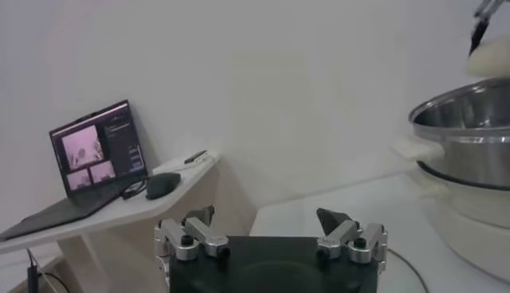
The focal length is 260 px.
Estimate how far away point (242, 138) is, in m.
0.789
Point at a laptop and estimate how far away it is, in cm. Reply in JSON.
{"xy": [96, 143], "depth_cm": 87.6}
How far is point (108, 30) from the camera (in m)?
0.796
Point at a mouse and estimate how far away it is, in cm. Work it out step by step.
Position in the image: (163, 182)
Endpoints: (146, 189), (180, 178)
Span in the image = √((180 - 146)² + (189 - 178)²) = 36 px
Actual span ≈ 7.5 cm
Distance from the camera = focal length × actual span / span in the image = 260 × 7.5 / 36 = 54.2 cm
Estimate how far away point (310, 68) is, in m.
0.699
